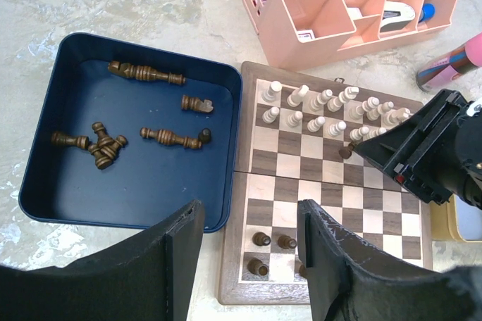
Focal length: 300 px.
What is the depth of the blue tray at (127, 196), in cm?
32.0
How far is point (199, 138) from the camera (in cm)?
35.5
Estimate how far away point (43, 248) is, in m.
0.30
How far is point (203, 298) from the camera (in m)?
0.33
